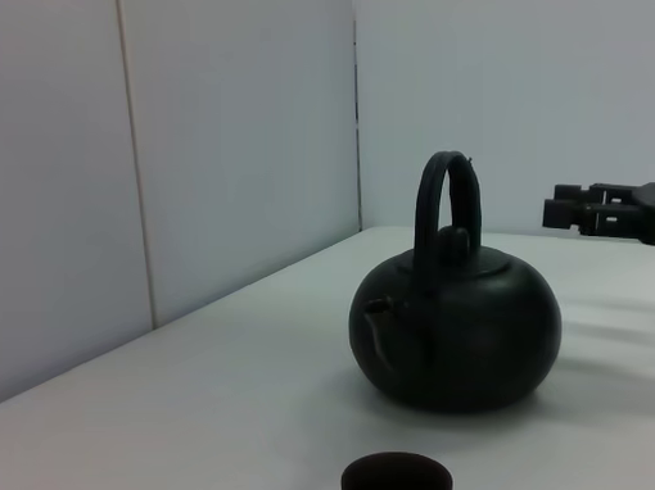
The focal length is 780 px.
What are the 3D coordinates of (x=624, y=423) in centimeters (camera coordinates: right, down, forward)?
(17.5, 10.6, 46.4)

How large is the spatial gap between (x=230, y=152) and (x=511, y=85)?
0.346 m

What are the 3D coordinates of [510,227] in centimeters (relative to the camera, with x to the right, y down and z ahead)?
(21.9, -2.1, 94.3)

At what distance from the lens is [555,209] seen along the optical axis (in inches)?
21.16

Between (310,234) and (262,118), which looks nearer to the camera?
(262,118)

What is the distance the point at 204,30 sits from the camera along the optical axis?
2.314 feet

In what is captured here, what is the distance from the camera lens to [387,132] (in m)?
0.978

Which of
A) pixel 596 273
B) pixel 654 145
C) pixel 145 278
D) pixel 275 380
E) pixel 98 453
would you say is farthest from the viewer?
pixel 654 145

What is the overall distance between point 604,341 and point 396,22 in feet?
1.641

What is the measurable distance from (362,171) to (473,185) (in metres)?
0.503

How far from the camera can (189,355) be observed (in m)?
0.607

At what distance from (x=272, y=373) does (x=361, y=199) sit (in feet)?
1.583

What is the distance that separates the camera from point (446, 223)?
3.204ft

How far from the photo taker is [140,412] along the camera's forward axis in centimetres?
51.3

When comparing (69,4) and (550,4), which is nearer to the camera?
(69,4)

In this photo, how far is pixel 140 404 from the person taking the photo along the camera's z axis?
0.524 metres

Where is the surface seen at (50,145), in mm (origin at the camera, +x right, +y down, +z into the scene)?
(-198, -71, 566)

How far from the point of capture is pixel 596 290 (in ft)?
2.341

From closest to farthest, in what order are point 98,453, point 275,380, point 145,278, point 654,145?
point 98,453, point 275,380, point 145,278, point 654,145

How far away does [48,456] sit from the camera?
0.462 meters

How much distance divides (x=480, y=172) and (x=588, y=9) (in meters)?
0.211

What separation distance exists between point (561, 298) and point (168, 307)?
34.8 centimetres

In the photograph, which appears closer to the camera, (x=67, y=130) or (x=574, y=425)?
(x=574, y=425)
